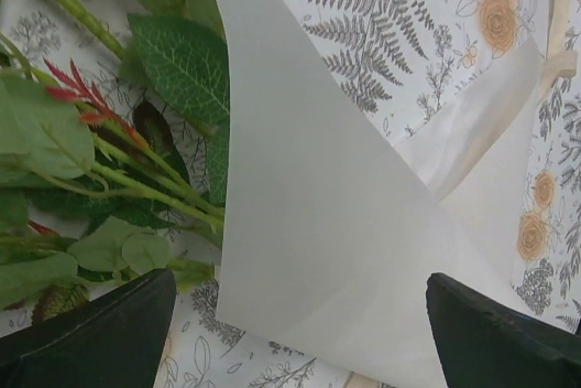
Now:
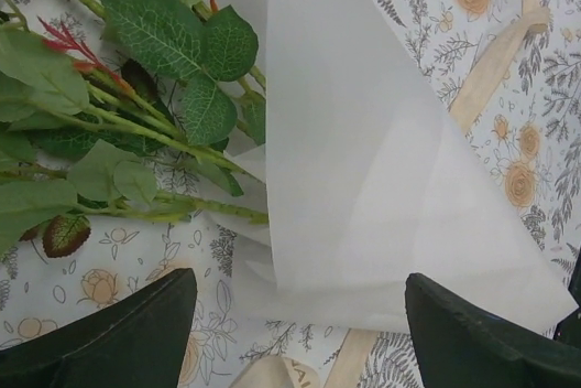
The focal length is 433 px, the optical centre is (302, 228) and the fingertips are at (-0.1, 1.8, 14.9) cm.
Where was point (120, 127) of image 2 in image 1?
[127, 191]
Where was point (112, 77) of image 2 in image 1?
[124, 129]
